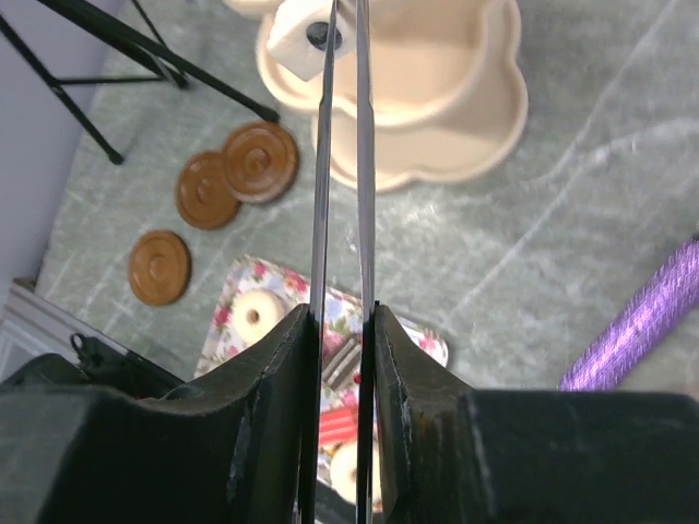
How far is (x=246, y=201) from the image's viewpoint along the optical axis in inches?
22.02

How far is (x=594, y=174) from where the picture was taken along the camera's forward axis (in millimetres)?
438

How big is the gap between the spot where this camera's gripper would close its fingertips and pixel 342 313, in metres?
0.37

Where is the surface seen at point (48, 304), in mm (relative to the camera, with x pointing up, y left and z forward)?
(-73, 508, 698)

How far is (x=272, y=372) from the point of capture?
8.7cm

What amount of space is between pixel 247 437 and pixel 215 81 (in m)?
0.53

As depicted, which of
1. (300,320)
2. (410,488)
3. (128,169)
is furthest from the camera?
(128,169)

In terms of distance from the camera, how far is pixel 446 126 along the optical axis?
48.7cm

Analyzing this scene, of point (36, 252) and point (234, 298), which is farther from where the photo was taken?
point (36, 252)

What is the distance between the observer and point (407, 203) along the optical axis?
1.650 feet

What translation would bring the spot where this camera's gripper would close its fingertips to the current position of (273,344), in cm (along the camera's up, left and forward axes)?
(-0.2, 1.5, -4.4)

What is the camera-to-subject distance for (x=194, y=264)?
602mm

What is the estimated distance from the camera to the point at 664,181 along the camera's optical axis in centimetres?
41.6

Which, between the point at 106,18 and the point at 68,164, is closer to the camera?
the point at 106,18

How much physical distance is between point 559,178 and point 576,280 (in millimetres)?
107

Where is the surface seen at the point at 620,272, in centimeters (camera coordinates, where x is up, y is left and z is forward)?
(-1.2, -26.2, 42.3)

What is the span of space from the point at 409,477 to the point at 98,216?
746mm

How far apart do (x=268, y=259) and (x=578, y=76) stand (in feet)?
1.36

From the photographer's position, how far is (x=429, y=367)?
9.0 centimetres

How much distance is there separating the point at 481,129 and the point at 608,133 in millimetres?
127

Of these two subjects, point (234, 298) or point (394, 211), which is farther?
point (234, 298)

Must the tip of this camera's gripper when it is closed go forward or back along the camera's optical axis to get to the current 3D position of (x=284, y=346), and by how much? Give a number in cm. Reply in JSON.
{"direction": "back", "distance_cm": 4.6}

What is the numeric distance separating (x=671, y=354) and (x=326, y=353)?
13.98 inches

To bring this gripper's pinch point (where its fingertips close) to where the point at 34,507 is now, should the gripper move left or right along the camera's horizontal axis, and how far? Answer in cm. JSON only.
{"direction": "left", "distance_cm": 1.7}

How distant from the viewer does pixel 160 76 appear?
0.60 metres

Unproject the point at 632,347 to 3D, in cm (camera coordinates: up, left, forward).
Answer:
(-8.0, -25.1, 38.7)

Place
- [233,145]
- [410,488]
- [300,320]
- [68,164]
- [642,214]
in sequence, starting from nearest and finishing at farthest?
[410,488], [300,320], [642,214], [233,145], [68,164]
